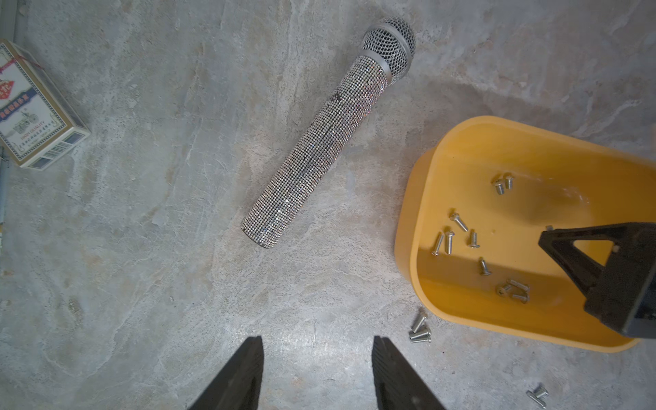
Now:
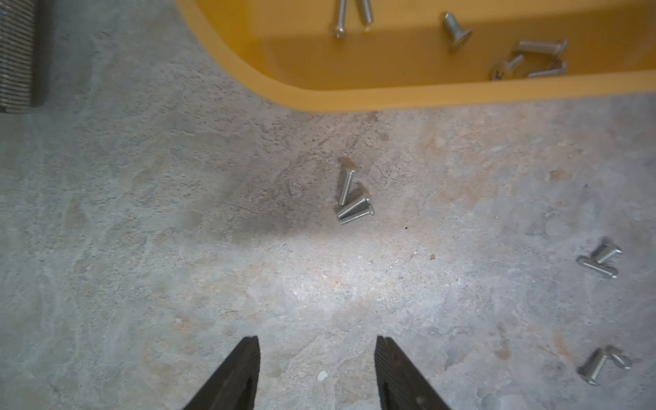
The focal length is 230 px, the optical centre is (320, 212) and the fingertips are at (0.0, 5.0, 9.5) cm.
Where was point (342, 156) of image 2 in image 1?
[419, 306]
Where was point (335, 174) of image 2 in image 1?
[413, 314]
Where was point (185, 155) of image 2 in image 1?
[338, 283]
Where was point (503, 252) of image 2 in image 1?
[490, 379]
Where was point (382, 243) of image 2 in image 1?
[429, 358]
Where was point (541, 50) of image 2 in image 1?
[519, 286]
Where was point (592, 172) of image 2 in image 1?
[536, 345]
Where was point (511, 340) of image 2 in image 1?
out of view
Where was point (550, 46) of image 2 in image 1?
[523, 286]
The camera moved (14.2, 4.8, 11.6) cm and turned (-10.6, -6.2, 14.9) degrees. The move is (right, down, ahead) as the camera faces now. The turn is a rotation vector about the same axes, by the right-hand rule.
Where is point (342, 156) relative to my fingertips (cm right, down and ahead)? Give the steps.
Match in image 1: (419, 306)
Lens distortion: small
With the camera's turn undone = (419, 306) rotated by (10.6, 6.2, -14.9) degrees = (460, 232)
Parallax in x = 460 - 342 = 118 px
Pixels from centre = 460 - 320 = 140 px
Depth = (focal length × move right - pixels from centre × move ahead) / parallax = (230 × 14.2 - 140 × 11.6) / 118 = (3266 - 1624) / 118 = 1642 / 118 = 13.9 cm
Right of the camera ≈ 1.3 cm
Down from the camera ≈ -3.2 cm
Offset = (right, down, depth) - fingertips = (1.3, -3.2, 13.9) - (0.0, 5.0, 9.5) = (1.3, -8.2, 4.4) cm
Is that point where the fingertips would close? no
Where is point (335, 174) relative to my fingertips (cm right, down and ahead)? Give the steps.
Match in image 1: (413, 314)
Lens distortion: small
With the camera's turn undone = (413, 314) rotated by (10.6, 6.2, -14.9) degrees = (455, 241)
Parallax in x = 455 - 335 = 120 px
Pixels from centre = 455 - 320 = 135 px
Depth = (focal length × move right - pixels from centre × move ahead) / parallax = (230 × 14.2 - 135 × 11.6) / 120 = (3266 - 1566) / 120 = 1700 / 120 = 14.2 cm
Right of the camera = (x - centre x) × depth / focal length = (335 - 320) × 14.2 / 230 = 0.9 cm
Down from the camera = (y - centre y) × depth / focal length = (174 - 212) × 14.2 / 230 = -2.3 cm
Offset = (right, down, depth) - fingertips = (0.9, -2.3, 14.2) - (0.0, 5.0, 9.5) = (0.9, -7.3, 4.7) cm
Is that point where the fingertips would close? no
